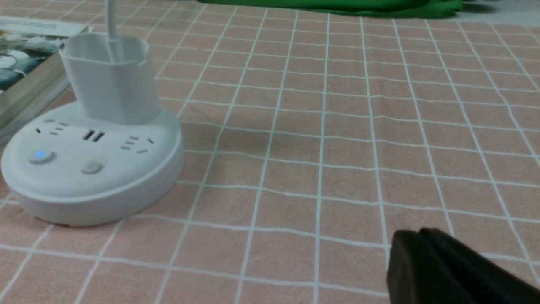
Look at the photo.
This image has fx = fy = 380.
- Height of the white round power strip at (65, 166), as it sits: 35 millimetres
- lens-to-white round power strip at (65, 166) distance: 284 millimetres
